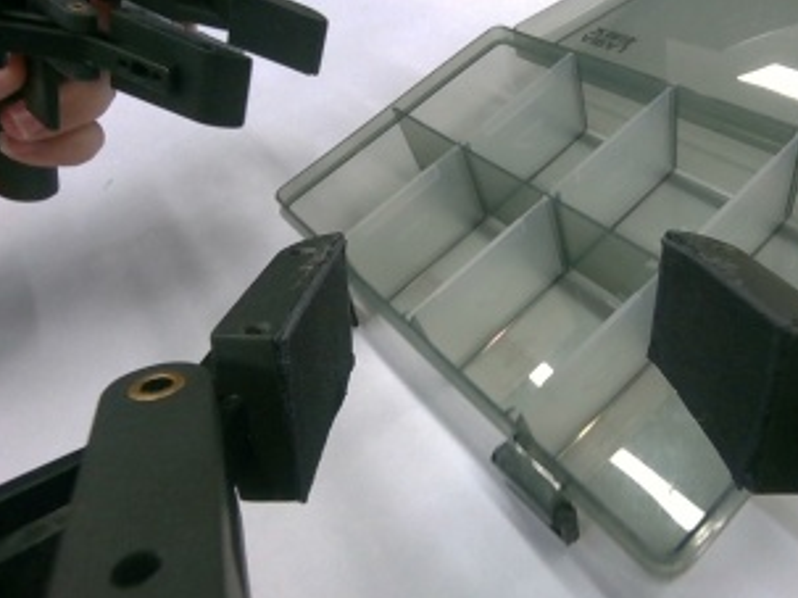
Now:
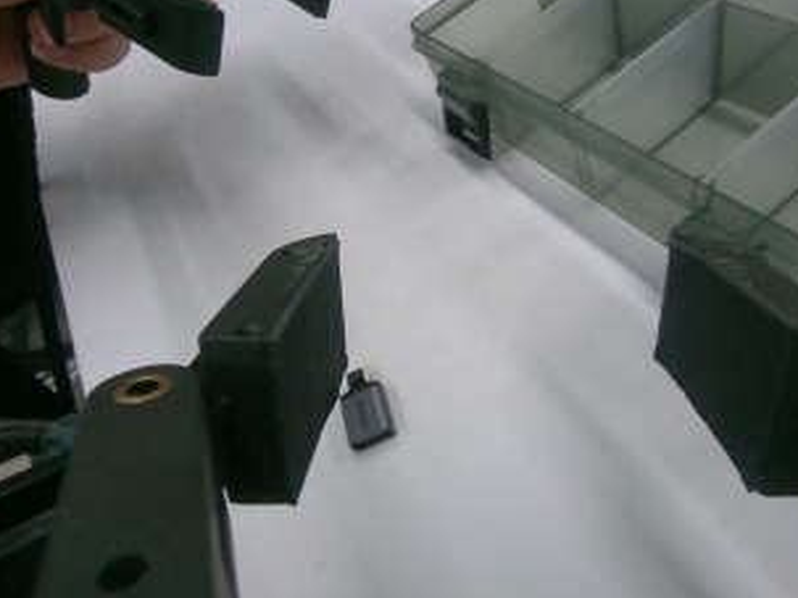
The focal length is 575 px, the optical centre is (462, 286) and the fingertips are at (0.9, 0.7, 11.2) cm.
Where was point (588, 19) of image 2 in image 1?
[444, 193]
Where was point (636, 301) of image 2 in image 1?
[477, 492]
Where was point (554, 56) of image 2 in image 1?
[414, 227]
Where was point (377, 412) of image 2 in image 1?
out of view
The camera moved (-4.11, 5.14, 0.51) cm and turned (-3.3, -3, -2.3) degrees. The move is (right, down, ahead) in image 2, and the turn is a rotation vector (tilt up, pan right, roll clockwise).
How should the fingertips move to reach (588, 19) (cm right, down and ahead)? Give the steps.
Same point in image 1: (444, 193)
Lens distortion: small
Corrected for the turn = (444, 193) rotated by (3.3, 3, 2.3) degrees = (479, 159)
Shift in y = 159 - 19 = 140 px
Pixels from centre = 159 - 286 = -127 px
Depth = (focal length * move down - pixels from centre * move ahead) / shift = (575 * 5.14 - (-127) * 0.51) / 140 = (2955.5 - (-64.77)) / 140 = 3020.27 / 140 = 21.6 cm
Right of the camera = (x - centre x) * depth / focal length = (588 - 462) * 21.6 / 575 = 4.7 cm
Down from the camera = (y - centre y) * depth / focal length = (19 - 286) * 21.6 / 575 = -10.0 cm
From the fingertips = (right, down, depth) - fingertips = (4.7, -10.0, 21.6) - (0.9, 0.7, 11.2) = (3.8, -10.7, 10.4) cm
Is that point where the fingertips would close? no
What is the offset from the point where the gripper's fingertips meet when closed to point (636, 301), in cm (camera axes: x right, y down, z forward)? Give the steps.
Same point in image 1: (477, 492)
Lens distortion: small
Corrected for the turn = (477, 492) rotated by (3.3, 3, 2.3) degrees = (499, 457)
Shift in y = 457 - 301 = 156 px
Pixels from centre = 457 - 286 = 171 px
Depth = (focal length * move down - pixels from centre * move ahead) / shift = (575 * 5.14 - 171 * 0.51) / 156 = (2955.5 - 87.21) / 156 = 2868.29 / 156 = 18.4 cm
Right of the camera = (x - centre x) * depth / focal length = (636 - 462) * 18.4 / 575 = 5.6 cm
Down from the camera = (y - centre y) * depth / focal length = (301 - 286) * 18.4 / 575 = 0.5 cm
From the fingertips = (right, down, depth) - fingertips = (5.6, 0.5, 18.4) - (0.9, 0.7, 11.2) = (4.7, -0.2, 7.2) cm
Is that point where the fingertips would close? no
